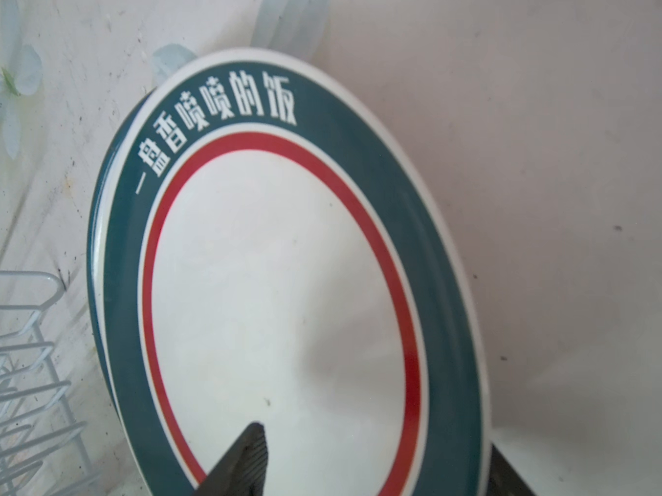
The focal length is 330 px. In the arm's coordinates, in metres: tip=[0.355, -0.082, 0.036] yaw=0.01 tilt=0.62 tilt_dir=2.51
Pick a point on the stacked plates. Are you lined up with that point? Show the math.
Stacked plates: pixel (275, 273)
Spot straight below the gripper: (368, 427)
Error right in the image ~ -0.037 m
Error up in the image ~ 0.040 m
Image right, in the arm's axes = (cos(yaw), sin(yaw)) = (cos(0.01), sin(0.01)) = (1.000, 0.010)
Image up, in the arm's axes = (-sin(yaw), cos(yaw)) = (-0.010, 1.000)
Move = error right * image right + error up * image up = -0.037 * (1.000, 0.010) + 0.040 * (-0.010, 1.000) = (-0.037, 0.040) m
Target = tip + move = (0.355, -0.082) + (-0.037, 0.040) = (0.318, -0.042) m
Distance to move = sqrt((-0.037)**2 + 0.040**2) = 0.054 m
Lined up (within 0.02 m)? 0.054 >= 0.02, so no
